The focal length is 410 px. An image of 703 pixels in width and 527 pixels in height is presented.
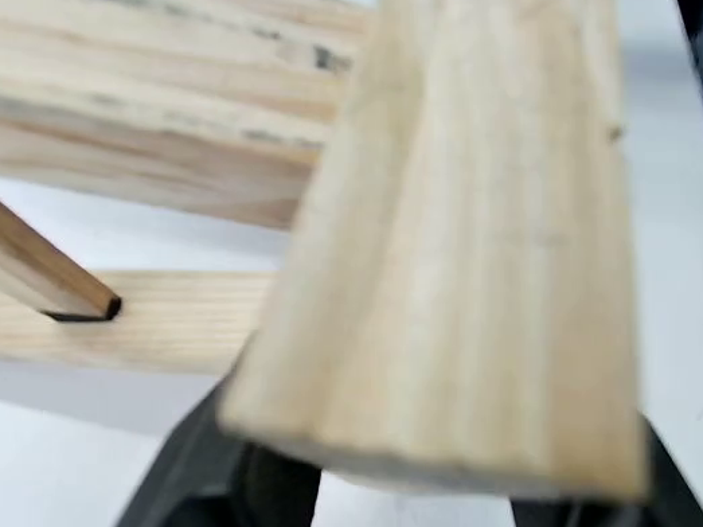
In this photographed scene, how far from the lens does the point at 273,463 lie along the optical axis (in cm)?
6.3

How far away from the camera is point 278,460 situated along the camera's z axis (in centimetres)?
6.4

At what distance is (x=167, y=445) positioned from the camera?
0.065 meters

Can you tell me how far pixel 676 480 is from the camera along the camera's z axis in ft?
0.177

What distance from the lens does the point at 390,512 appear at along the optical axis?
0.151 meters

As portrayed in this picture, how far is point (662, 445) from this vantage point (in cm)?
5.7

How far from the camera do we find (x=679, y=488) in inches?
2.09

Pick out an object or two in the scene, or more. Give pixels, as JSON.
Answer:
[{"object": "crossbar", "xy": [10, 256]}]

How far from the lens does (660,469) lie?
0.177ft
